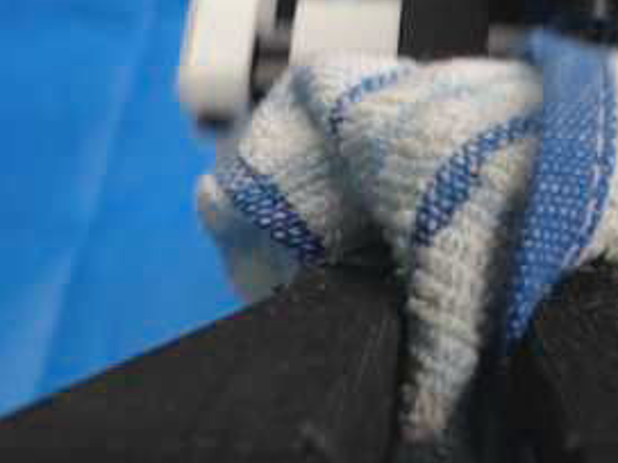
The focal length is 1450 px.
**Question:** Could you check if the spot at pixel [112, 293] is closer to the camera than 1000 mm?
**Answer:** Yes

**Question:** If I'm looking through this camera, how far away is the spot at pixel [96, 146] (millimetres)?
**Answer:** The spot at pixel [96, 146] sits about 606 mm away.

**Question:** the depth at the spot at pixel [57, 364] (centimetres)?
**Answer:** I'd say 52.5 cm.

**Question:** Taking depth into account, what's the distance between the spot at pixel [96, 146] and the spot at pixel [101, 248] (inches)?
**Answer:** Roughly 2.3 in.

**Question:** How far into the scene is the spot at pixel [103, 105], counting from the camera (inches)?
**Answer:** Maybe 24.5 in.

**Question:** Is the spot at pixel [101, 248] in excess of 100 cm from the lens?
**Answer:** No

